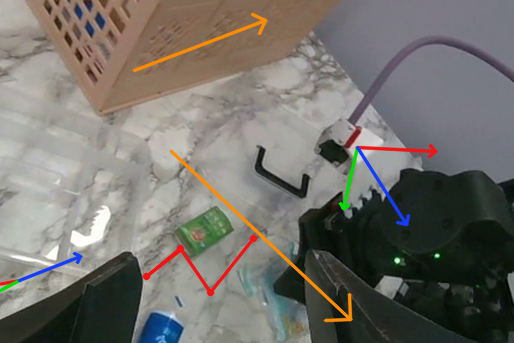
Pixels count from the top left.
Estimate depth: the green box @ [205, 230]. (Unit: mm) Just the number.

483

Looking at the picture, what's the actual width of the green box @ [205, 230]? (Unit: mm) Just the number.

33

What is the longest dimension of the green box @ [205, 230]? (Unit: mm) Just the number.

59

